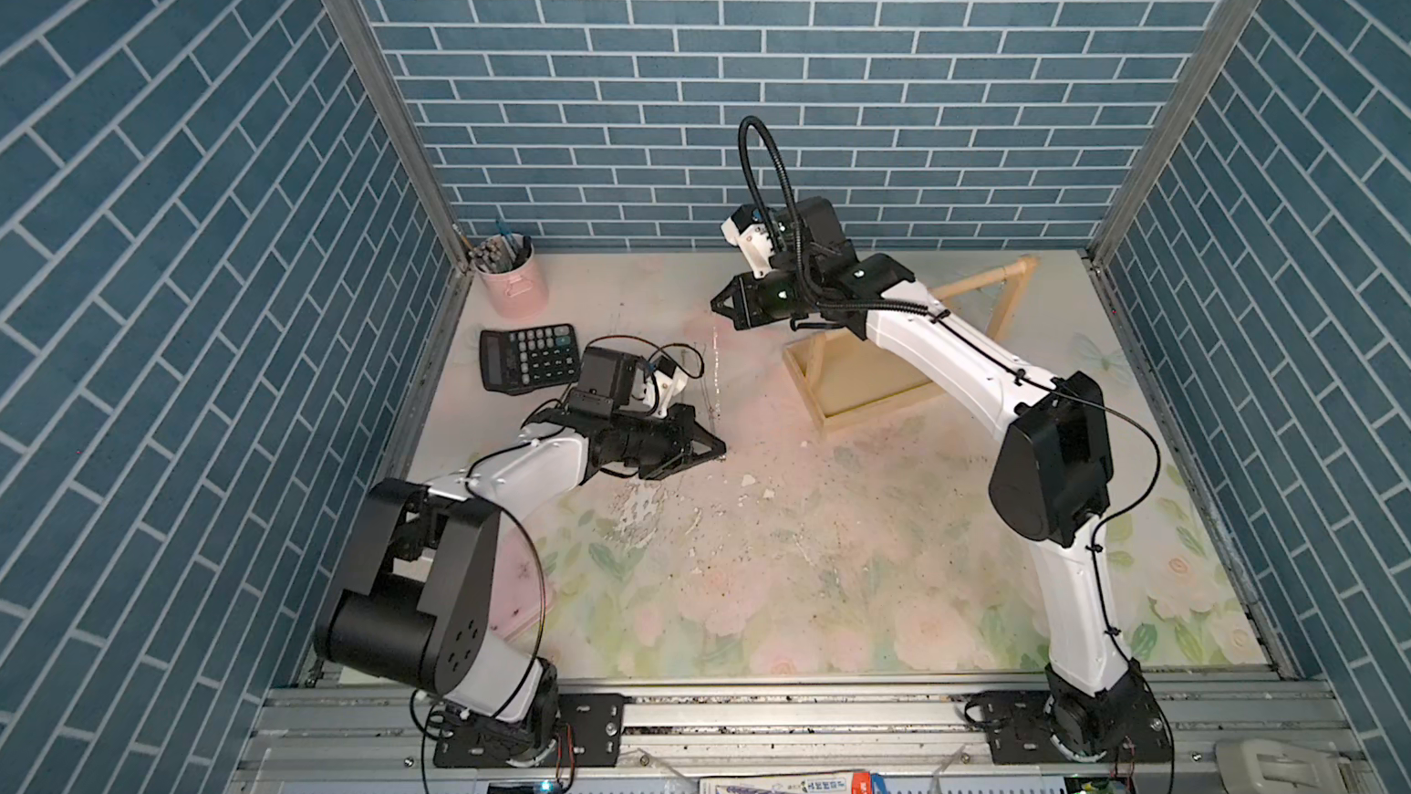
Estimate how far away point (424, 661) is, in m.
0.436
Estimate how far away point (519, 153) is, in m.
1.106
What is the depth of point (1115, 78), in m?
1.009
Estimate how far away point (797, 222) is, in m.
0.703
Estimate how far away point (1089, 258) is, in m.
1.266
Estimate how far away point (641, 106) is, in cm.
103.7
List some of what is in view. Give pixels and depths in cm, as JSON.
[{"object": "pens in pink cup", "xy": [507, 250], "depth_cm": 108.8}, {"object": "pink pen holder cup", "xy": [520, 292], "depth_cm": 107.1}, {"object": "black desk calculator", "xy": [514, 360], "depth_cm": 105.1}]
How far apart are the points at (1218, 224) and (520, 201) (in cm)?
110.3
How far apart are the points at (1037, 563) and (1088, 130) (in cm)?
74.9
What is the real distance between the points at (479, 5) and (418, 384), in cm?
60.0
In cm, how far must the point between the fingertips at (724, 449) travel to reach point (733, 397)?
17.3
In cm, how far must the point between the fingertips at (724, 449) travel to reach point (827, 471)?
17.5
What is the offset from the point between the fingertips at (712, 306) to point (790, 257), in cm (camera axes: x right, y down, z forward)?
9.5, -5.2, -14.6
